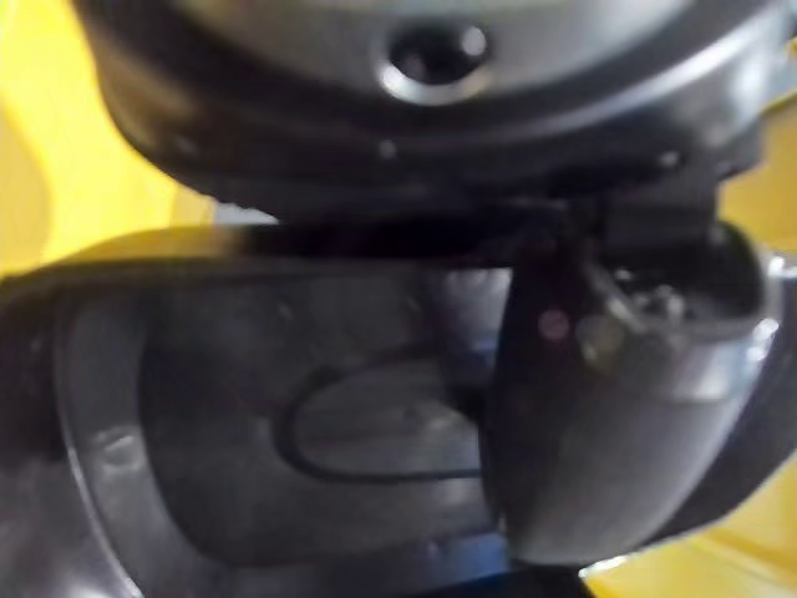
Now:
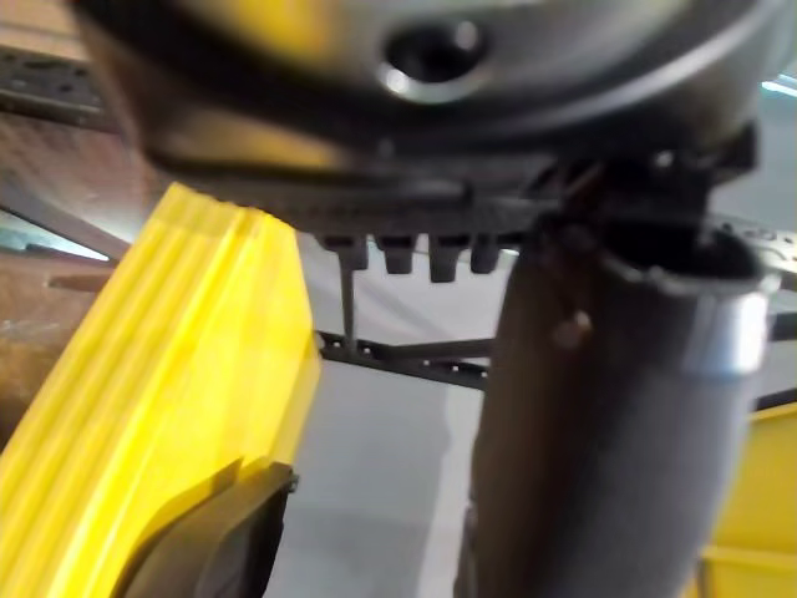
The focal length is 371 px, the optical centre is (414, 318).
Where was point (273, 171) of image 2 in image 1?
on the gripper
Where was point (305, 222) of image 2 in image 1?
on the gripper
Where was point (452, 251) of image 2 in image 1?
moved
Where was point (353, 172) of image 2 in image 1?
on the gripper
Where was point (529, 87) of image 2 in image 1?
on the gripper
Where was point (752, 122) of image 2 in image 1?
moved
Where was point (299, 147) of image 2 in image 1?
moved
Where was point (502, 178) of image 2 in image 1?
on the gripper
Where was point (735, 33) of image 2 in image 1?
on the gripper
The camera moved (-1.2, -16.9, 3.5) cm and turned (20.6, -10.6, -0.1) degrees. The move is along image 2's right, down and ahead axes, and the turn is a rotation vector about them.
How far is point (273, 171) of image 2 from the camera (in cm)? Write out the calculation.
Match in image 1: it moves with the camera, so can't triangulate
Estimated depth ≈ 5.6 cm
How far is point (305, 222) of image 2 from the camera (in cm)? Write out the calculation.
Match in image 1: it moves with the camera, so can't triangulate
Estimated depth ≈ 7.3 cm
